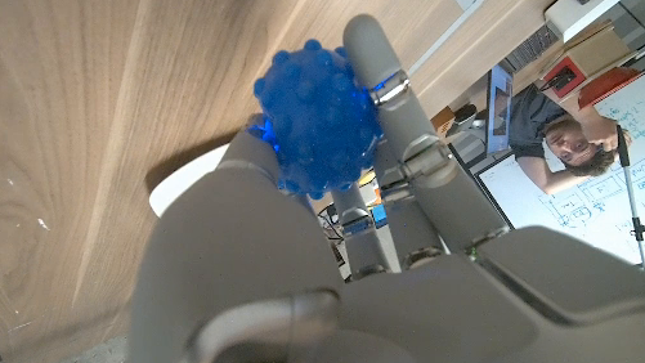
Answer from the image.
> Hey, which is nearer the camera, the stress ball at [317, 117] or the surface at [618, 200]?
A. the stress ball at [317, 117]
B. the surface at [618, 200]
A
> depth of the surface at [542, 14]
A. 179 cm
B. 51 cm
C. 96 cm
B
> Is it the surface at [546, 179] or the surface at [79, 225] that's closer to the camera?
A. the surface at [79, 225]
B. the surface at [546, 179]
A
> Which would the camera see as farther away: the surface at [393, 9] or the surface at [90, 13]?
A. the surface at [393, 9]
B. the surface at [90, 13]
A
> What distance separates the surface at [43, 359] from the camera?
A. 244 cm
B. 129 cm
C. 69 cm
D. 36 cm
C
